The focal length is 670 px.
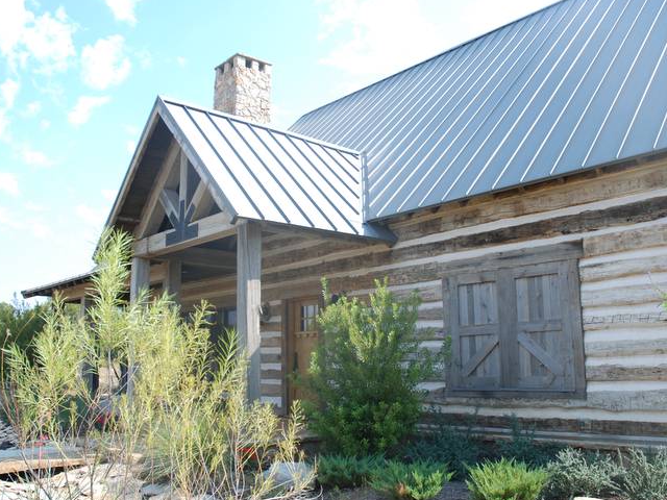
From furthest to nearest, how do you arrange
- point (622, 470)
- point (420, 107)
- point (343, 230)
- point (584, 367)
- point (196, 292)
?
point (196, 292), point (420, 107), point (343, 230), point (584, 367), point (622, 470)

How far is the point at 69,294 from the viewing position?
1934 centimetres

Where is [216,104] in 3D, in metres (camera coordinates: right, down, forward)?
(-3.22, -4.00, 18.47)

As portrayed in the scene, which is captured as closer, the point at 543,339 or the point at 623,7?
the point at 543,339

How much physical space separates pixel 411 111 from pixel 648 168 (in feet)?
21.0

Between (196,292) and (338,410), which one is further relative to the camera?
(196,292)

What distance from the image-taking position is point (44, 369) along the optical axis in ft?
15.8

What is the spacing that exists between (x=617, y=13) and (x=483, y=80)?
96.1 inches

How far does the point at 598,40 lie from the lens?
33.5 feet

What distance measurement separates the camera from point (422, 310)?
962 cm

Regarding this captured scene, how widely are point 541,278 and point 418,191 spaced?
7.77ft

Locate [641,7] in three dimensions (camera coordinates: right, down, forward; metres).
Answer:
(4.79, -3.77, 10.20)

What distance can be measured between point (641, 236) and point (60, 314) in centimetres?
599

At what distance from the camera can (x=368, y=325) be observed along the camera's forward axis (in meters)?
8.33

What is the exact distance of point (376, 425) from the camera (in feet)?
25.4

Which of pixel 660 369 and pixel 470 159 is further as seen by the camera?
pixel 470 159

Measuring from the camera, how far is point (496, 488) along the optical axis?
19.3 feet

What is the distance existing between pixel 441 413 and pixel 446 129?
4.77 metres

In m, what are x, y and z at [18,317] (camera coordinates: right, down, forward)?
(-9.64, 2.06, 20.83)

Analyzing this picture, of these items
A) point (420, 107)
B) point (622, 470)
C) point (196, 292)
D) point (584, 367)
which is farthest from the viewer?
point (196, 292)

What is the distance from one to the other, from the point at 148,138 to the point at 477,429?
6.51 metres

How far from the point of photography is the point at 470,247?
9.11m

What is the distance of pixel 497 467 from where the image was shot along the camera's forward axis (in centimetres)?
625
